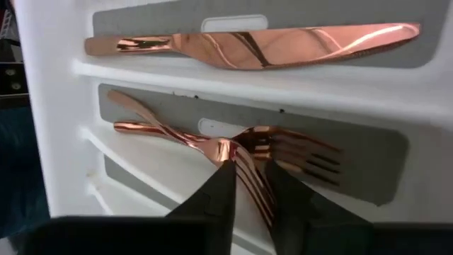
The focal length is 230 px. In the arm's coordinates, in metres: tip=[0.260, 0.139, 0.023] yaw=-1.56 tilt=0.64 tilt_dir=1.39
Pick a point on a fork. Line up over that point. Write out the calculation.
Fork: at (241, 153)
Spot straight below the gripper: (250, 167)
Gap right in the image: about -0.011 m
Gap up in the image: about 0.002 m
Image right, in the arm's axes = (cos(yaw), sin(yaw)) = (cos(-1.56), sin(-1.56)) = (0.011, -1.000)
Image up, in the arm's axes = (-sin(yaw), cos(yaw)) = (1.000, 0.011)
Move = gap right * image right + gap up * image up = -0.011 * (0.011, -1.000) + 0.002 * (1.000, 0.011) = (0.002, 0.011) m
Goal = tip + move = (0.260, 0.139) + (0.002, 0.011) = (0.262, 0.150) m
Length of the move = sqrt(0.002^2 + 0.011^2) = 0.011 m
Lined up already (within 0.02 m)? 0.011 < 0.02, so yes
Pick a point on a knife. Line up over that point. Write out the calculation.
Knife: at (247, 43)
Spot straight below the gripper: (250, 167)
Gap right in the image: about -0.014 m
Gap up in the image: about 0.059 m
Image right, in the arm's axes = (cos(yaw), sin(yaw)) = (cos(-1.56), sin(-1.56)) = (0.011, -1.000)
Image up, in the arm's axes = (-sin(yaw), cos(yaw)) = (1.000, 0.011)
Move = gap right * image right + gap up * image up = -0.014 * (0.011, -1.000) + 0.059 * (1.000, 0.011) = (0.059, 0.015) m
Goal = tip + move = (0.260, 0.139) + (0.059, 0.015) = (0.319, 0.154) m
Length of the move = sqrt(0.059^2 + 0.015^2) = 0.061 m
Lined up already (within 0.02 m)? 0.061 >= 0.02, so no
